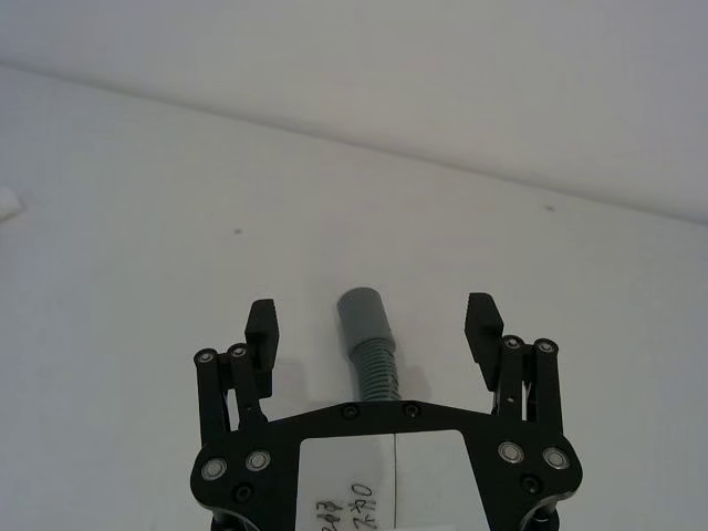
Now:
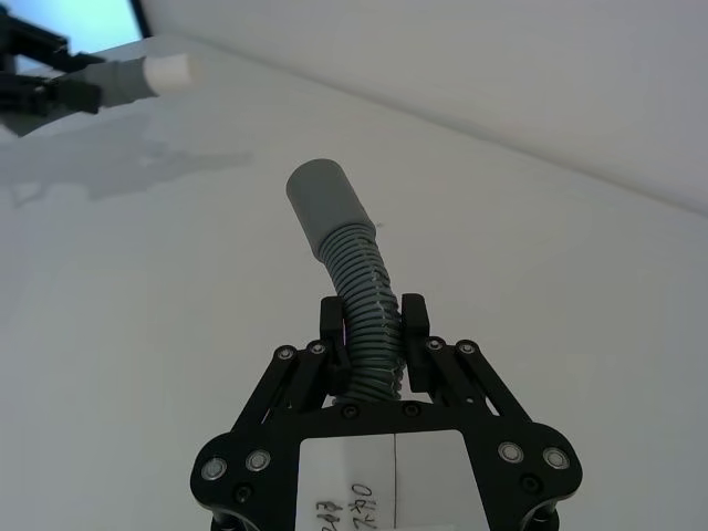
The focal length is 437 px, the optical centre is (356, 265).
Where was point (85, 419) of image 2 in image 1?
out of view
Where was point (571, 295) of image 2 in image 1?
[449, 270]
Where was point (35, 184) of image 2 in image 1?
out of view
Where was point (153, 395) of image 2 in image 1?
[41, 453]
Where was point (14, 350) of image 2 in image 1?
out of view
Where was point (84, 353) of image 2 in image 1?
out of view
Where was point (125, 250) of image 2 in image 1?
out of view
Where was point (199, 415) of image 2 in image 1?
[111, 460]
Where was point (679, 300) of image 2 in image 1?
[525, 262]
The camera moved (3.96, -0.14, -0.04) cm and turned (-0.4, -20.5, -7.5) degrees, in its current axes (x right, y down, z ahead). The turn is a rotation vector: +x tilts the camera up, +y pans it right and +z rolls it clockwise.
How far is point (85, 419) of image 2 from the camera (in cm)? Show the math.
Match in image 1: out of view, so can't triangulate
Depth by eye ≈ 25.3 cm
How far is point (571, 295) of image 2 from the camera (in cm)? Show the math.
Match in image 1: (449, 270)
Lens distortion: small
Corrected for the turn = (449, 270) rotated by (0.4, 20.5, 7.5) degrees = (632, 293)
Disparity in x = 632 - 571 = 61 px
Pixels from centre = 632 - 356 = 276 px
Depth = (focal length × move right - pixels from centre × move ahead) / disparity = (437 × 3.96 - 276 × (-0.04)) / 61 = (1730.52 - (-11.04)) / 61 = 1741.56 / 61 = 28.6 cm
